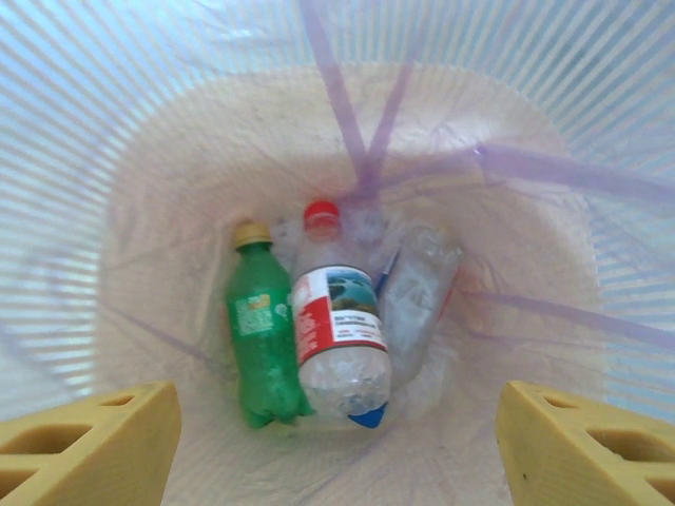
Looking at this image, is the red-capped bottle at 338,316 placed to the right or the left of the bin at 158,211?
right
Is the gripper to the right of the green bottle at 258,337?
yes
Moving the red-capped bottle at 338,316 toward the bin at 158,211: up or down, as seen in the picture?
up
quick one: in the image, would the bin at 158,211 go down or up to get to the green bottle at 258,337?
down
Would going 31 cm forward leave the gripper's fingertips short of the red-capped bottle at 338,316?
no
